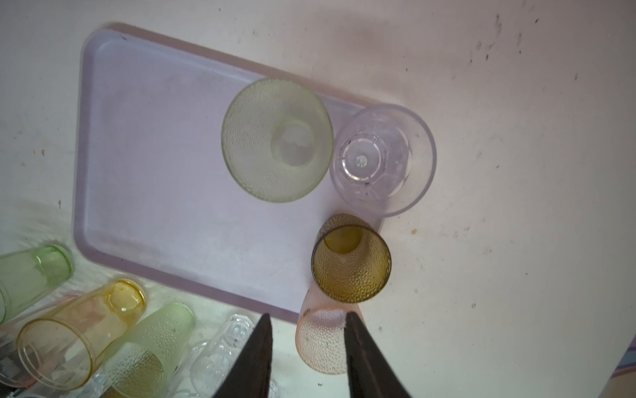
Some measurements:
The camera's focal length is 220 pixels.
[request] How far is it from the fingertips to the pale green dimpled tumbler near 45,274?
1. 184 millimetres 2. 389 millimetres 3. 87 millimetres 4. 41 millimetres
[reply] 2
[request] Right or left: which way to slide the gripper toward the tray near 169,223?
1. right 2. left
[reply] 2
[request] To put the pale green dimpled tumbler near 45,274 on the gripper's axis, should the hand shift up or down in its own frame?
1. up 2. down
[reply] 2
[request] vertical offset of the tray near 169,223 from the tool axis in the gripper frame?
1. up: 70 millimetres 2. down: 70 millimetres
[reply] 2
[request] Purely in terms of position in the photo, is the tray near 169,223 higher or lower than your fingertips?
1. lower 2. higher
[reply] 2
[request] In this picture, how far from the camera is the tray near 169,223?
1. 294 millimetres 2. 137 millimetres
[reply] 1
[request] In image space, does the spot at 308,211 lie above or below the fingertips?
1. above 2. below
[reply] 1
